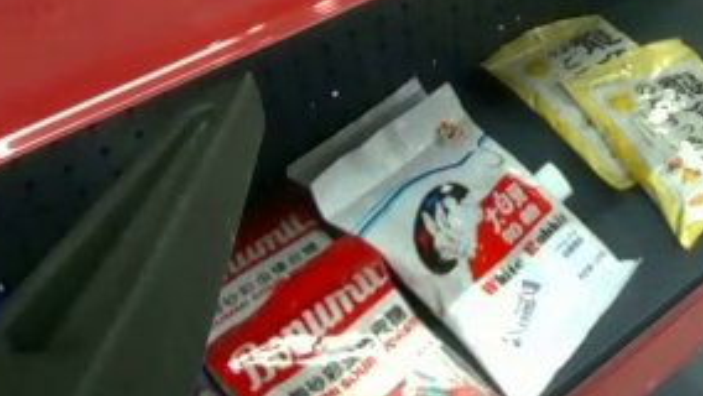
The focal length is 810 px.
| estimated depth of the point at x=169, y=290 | 4.0in |
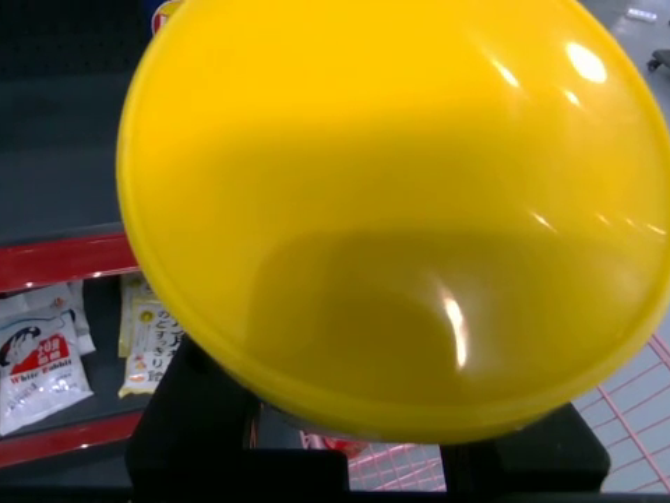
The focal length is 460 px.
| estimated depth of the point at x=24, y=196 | 16.3in |
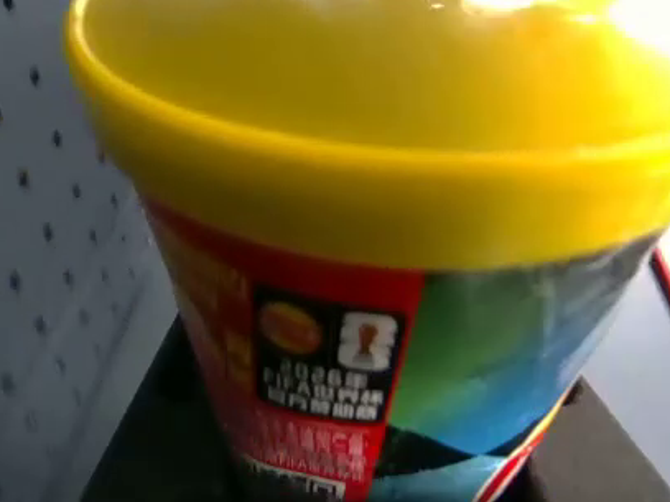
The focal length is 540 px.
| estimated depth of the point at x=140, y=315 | 10.5in |
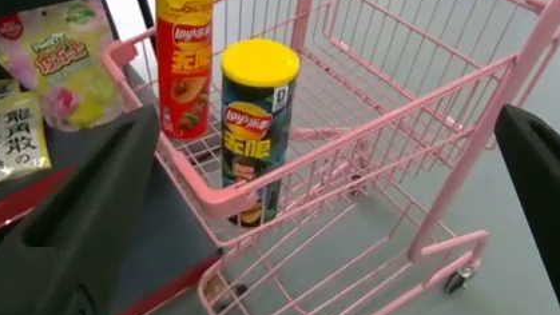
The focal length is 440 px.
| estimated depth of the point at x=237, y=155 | 16.2in |
